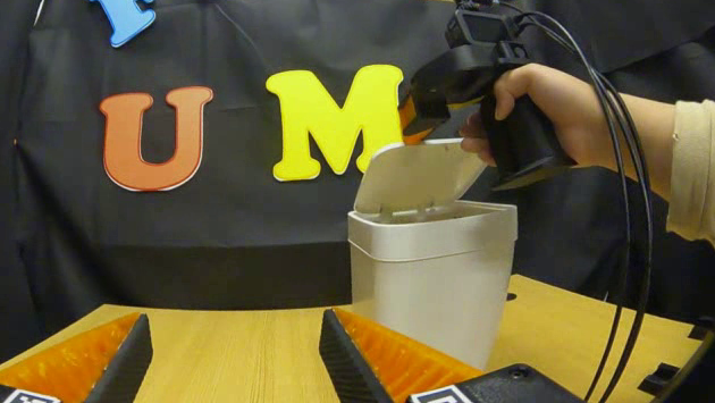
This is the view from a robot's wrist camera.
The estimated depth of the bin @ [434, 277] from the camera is 38.6 cm.
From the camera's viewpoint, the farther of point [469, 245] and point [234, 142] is point [234, 142].
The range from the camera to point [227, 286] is 80.9 cm.
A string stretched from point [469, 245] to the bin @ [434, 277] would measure 5.5 cm.
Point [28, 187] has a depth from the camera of 64.7 cm.
